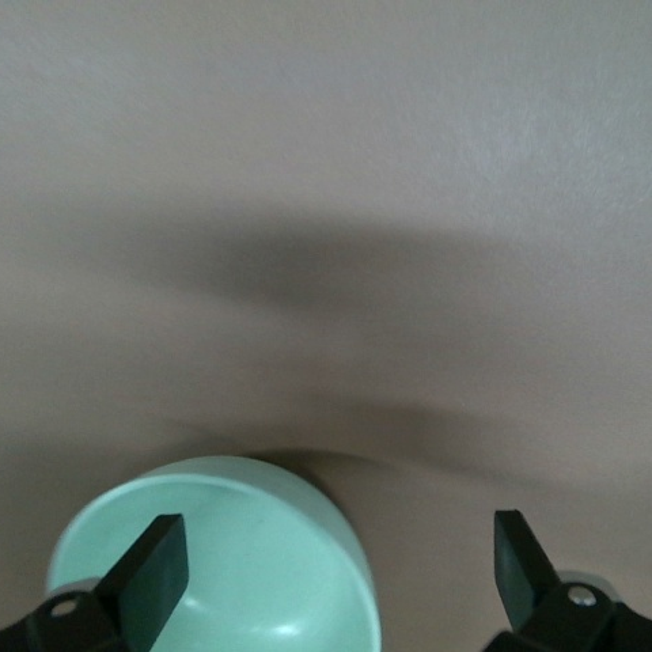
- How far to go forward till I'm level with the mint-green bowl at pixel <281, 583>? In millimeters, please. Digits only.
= 77
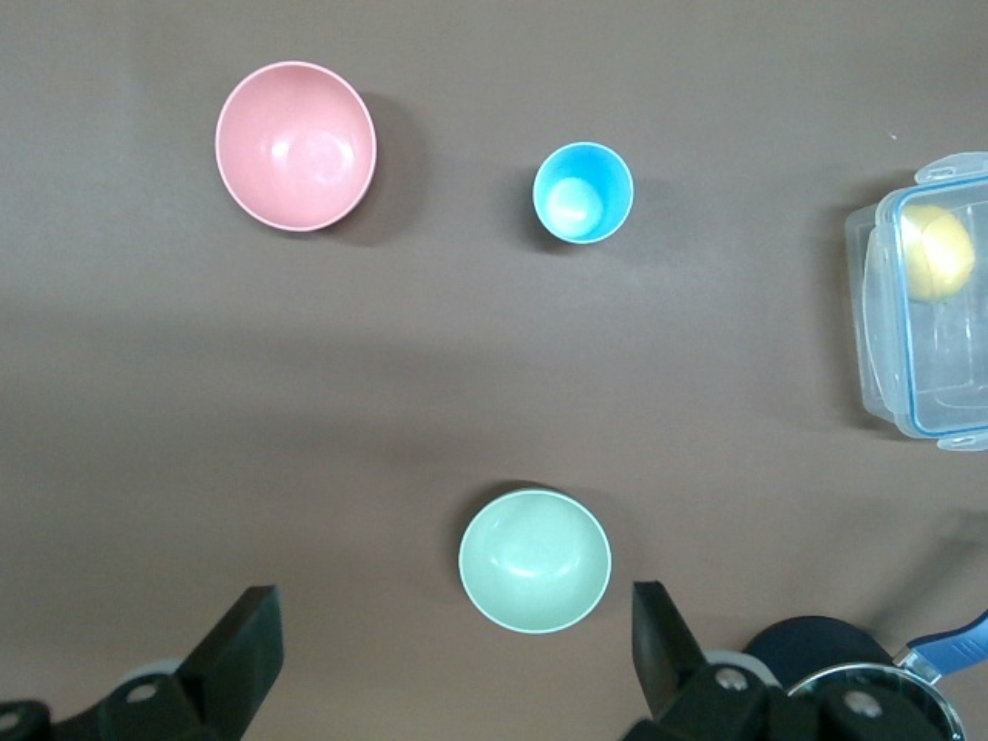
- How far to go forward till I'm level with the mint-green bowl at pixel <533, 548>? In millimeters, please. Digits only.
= 398
